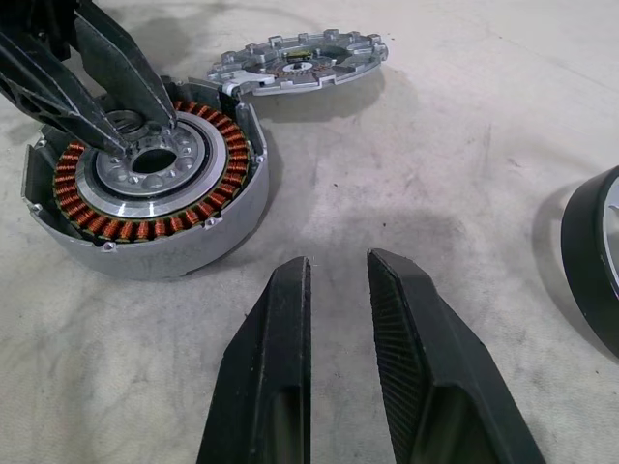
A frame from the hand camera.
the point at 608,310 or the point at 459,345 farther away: point at 608,310
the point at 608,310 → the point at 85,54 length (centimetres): 21
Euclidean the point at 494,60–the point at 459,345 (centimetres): 23
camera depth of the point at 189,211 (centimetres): 14
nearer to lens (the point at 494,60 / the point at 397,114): point at 397,114
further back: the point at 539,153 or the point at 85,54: point at 539,153
